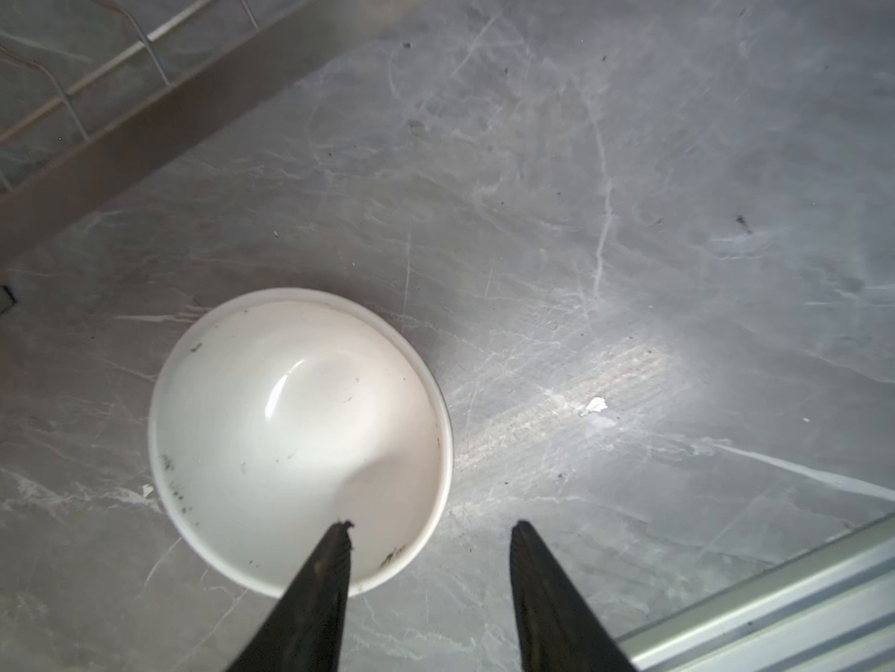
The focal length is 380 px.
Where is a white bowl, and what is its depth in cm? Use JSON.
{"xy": [300, 428], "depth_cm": 20.1}
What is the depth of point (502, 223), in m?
0.181
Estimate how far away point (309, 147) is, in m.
0.179
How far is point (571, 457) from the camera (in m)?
0.198
